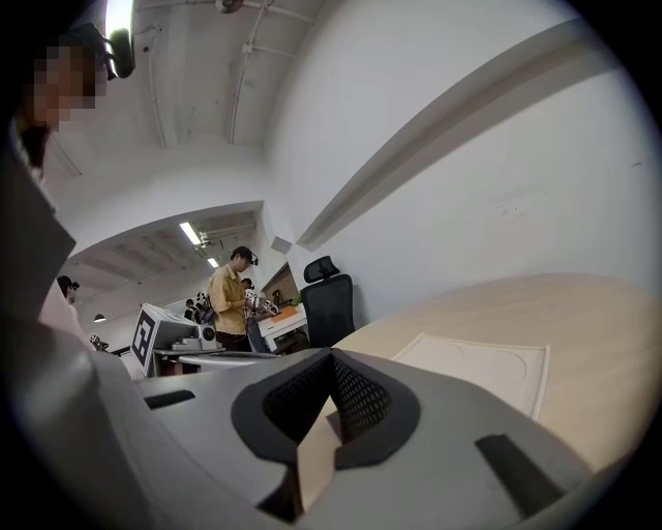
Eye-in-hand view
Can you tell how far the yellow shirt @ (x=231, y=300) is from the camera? Maybe 1335 millimetres.
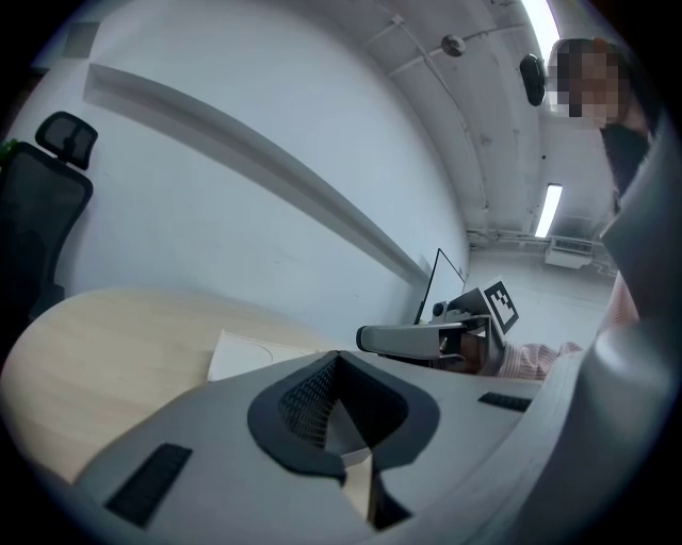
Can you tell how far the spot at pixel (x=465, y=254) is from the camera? Maybe 2770 millimetres.
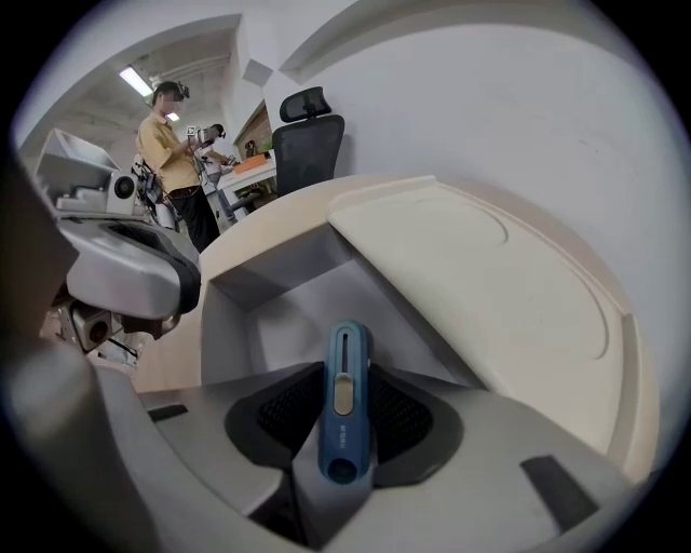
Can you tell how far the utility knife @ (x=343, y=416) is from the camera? Maybe 86 millimetres.
